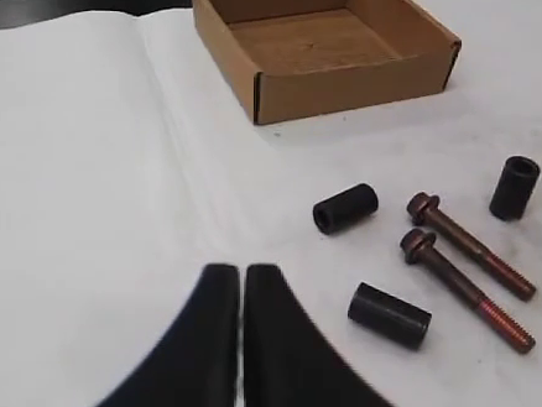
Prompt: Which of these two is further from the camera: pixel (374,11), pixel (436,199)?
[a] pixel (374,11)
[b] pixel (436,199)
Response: [a]

